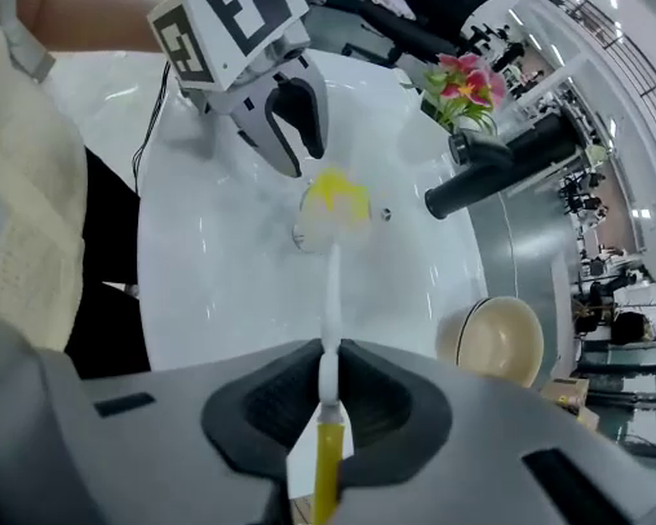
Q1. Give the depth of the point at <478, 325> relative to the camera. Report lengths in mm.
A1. 198 mm

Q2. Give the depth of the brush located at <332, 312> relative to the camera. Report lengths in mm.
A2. 108 mm

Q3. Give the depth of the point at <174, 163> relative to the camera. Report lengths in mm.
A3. 152 mm

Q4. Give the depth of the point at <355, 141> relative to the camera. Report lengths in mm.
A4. 235 mm

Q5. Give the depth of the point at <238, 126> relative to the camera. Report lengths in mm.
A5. 133 mm

